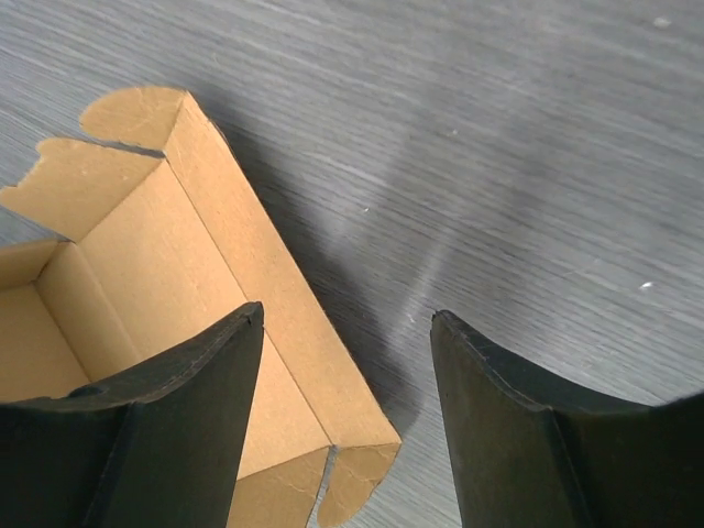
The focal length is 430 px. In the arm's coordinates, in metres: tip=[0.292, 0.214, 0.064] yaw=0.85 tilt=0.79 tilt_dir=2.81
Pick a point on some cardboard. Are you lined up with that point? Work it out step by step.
Cardboard: pixel (172, 233)
Spot straight below the gripper: (386, 287)
Offset right in the picture ≈ -0.119 m
Offset up in the picture ≈ 0.020 m
Picture right, in the arm's axes = (cos(yaw), sin(yaw)) = (cos(0.85), sin(0.85)) = (0.660, 0.751)
Picture up, in the arm's axes = (-sin(yaw), cos(yaw)) = (-0.751, 0.660)
Move = offset right · picture right + offset up · picture up = -0.119 · (0.660, 0.751) + 0.020 · (-0.751, 0.660) = (-0.094, -0.076) m
Goal = tip + move = (0.292, 0.214) + (-0.094, -0.076) = (0.198, 0.138) m
Distance to move = √((-0.094)² + (-0.076)²) = 0.121 m
Lined up (within 0.02 m)? 0.121 ≥ 0.02, so no
